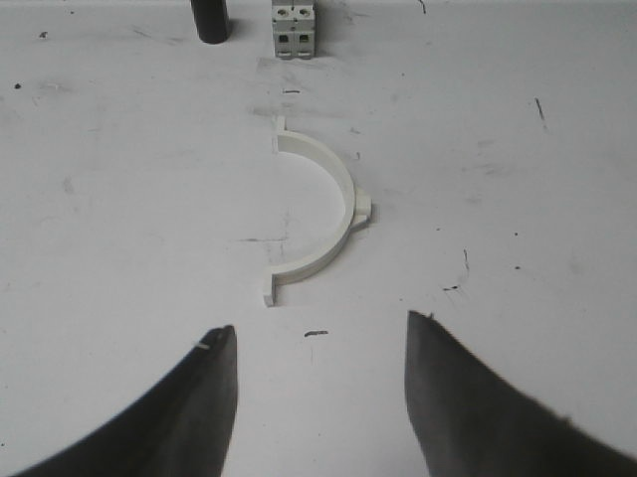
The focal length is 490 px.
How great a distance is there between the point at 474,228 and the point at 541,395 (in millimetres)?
120

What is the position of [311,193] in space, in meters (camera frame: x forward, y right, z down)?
(0.378, -0.003, -0.026)

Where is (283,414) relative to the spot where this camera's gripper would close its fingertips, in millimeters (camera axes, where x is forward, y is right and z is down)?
(183, -23, 83)

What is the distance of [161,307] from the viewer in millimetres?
334

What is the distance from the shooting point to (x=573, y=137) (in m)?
0.40

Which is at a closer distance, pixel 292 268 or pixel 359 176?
pixel 292 268

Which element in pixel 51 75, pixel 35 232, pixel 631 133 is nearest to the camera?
pixel 35 232

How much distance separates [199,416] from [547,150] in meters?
0.39

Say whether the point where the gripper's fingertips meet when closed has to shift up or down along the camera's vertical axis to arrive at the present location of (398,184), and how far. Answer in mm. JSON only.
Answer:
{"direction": "up", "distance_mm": 65}

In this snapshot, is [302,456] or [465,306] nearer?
[302,456]

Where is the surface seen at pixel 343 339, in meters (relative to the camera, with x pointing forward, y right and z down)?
(0.322, 0.019, 0.074)

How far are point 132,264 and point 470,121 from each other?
29.0cm

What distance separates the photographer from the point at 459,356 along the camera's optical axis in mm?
93

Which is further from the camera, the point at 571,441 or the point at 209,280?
the point at 209,280

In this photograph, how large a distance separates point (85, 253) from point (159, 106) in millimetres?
141

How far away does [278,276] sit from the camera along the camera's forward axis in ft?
1.08

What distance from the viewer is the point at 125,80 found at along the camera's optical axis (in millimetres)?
431

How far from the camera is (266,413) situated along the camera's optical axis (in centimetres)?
30.0

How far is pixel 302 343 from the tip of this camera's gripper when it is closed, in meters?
0.21

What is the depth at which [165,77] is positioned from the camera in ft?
1.42

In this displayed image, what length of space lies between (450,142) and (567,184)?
3.70 inches

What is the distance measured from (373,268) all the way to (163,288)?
0.15 meters

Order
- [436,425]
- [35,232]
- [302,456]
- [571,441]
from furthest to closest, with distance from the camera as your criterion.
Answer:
[35,232]
[302,456]
[436,425]
[571,441]

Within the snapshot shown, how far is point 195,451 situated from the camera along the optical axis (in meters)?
0.08

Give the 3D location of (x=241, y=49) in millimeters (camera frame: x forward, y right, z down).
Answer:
(450, -68, -163)

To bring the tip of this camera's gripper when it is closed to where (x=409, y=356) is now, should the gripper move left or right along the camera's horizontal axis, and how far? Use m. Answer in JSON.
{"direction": "right", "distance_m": 0.018}

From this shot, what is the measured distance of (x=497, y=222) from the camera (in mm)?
365
